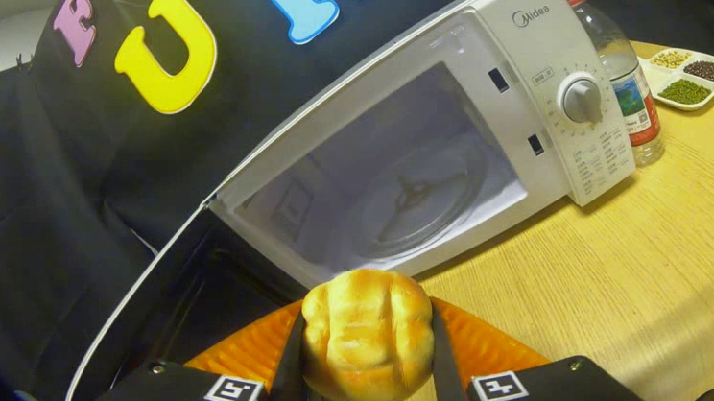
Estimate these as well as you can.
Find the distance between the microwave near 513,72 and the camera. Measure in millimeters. Approx. 190 millimeters.
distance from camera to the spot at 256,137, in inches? Approx. 24.8 inches.
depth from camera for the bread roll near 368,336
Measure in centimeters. Approx. 10.3 centimeters.
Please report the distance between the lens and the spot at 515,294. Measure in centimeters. Approx. 24.4 centimeters.
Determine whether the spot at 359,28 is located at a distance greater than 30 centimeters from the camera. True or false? True.
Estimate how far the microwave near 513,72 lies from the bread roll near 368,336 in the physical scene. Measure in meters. Approx. 0.214 meters.
